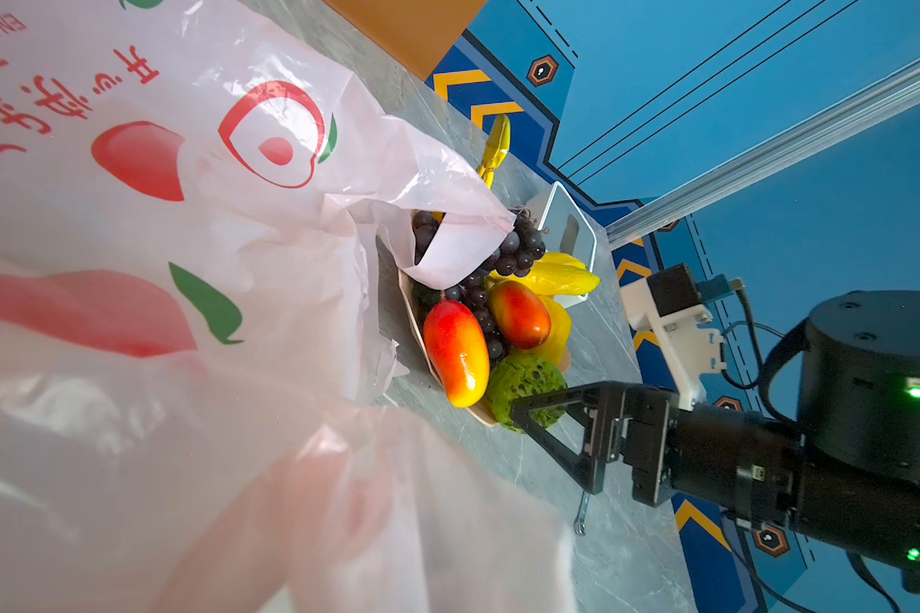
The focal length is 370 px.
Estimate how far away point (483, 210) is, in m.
0.269
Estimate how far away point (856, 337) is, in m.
0.171
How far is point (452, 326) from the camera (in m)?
0.297
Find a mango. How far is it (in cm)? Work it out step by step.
Position in the image: (455, 343)
Edge pixels: (441, 301), (475, 403)
Size in the image = sqrt((475 - 441)**2 + (403 - 301)**2) = 108 px
Actual size ~ 8.3 cm
Depth = focal length * actual size / size in the image = 370 * 8.3 / 108 = 28.4 cm
